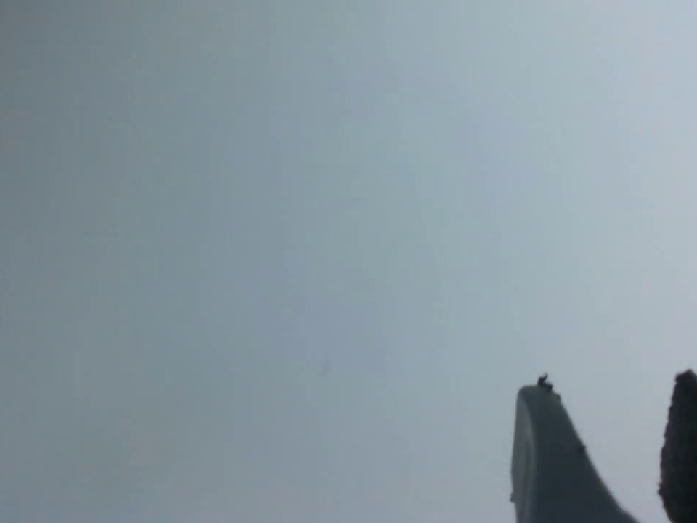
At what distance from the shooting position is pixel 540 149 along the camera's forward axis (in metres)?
0.541

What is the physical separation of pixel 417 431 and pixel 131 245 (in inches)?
10.97

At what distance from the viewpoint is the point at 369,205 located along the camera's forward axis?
540mm

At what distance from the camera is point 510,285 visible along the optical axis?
1.773ft

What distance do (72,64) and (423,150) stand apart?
0.956ft

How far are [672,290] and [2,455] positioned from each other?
564mm

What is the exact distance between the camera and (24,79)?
0.538 m

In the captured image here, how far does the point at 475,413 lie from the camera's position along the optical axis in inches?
21.22

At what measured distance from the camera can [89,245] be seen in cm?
53.9

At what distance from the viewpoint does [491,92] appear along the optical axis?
54.1 cm

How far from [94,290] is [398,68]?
1.008ft

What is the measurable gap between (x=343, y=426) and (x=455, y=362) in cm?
10.7

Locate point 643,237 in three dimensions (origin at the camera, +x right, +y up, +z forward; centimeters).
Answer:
(24.2, 2.0, 54.1)

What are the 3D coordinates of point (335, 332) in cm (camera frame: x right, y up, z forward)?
(-1.1, -5.8, 53.9)

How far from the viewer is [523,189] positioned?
541 mm

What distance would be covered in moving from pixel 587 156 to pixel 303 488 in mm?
358

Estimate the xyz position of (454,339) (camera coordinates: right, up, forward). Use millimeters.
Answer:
(88, -64, 540)

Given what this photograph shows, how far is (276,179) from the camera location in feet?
1.770
